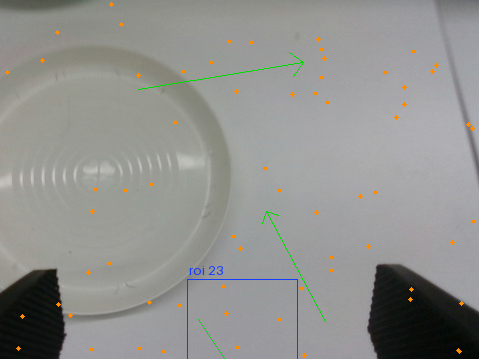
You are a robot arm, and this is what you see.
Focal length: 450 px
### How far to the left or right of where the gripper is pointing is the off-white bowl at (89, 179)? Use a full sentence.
I need to move sideways to line up with the off-white bowl at (89, 179), and the move is 8.2 centimeters left.

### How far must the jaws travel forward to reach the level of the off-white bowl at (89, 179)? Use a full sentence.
Projected onto the approach axis, the distance from the fingertips to the off-white bowl at (89, 179) comes to 18.9 centimeters.

